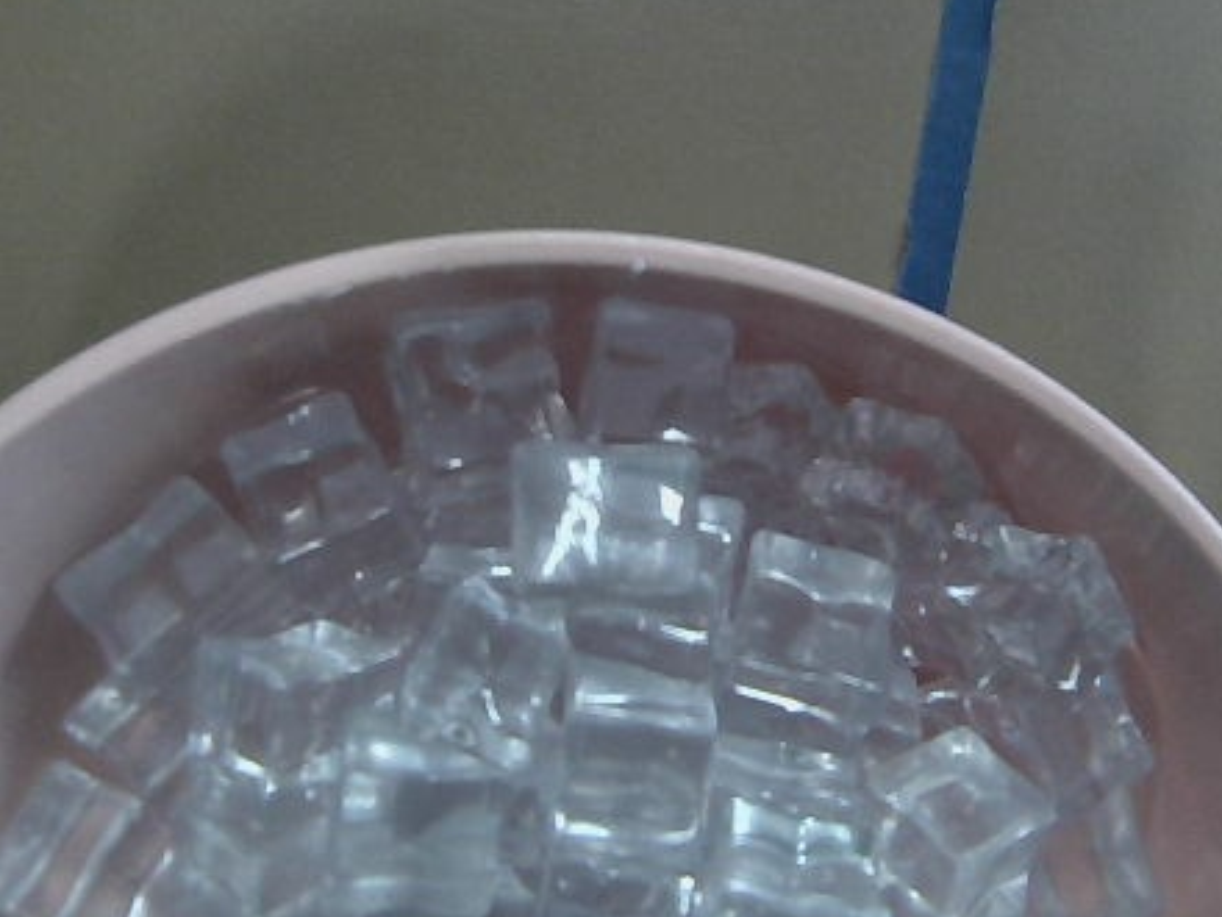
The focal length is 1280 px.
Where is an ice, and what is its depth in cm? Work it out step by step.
Location: (656, 373)
Edge pixels: (588, 366), (723, 386)
Apparent span = √((723 - 588)² + (386 - 366)²) = 136 px
True span ≈ 1.9 cm
Distance = focal length · true span / apparent span = 1280 · 1.9 / 136 = 17.9 cm
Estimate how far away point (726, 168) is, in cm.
23.6
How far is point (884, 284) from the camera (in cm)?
24.1
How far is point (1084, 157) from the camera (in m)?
0.240
